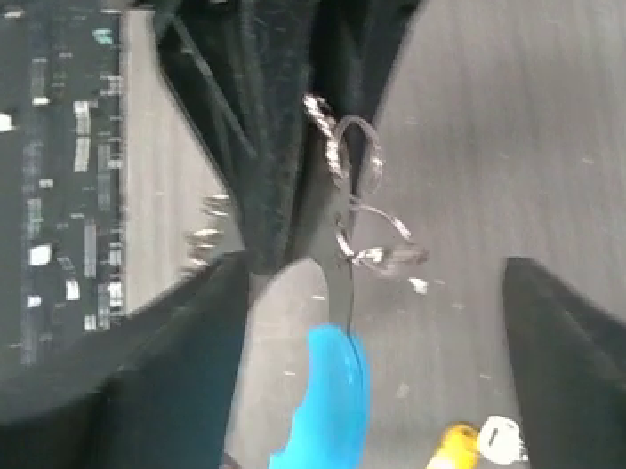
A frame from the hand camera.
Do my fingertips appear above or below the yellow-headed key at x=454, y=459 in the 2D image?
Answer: above
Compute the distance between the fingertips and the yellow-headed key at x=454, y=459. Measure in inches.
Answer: 11.6 inches
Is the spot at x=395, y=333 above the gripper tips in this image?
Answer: no
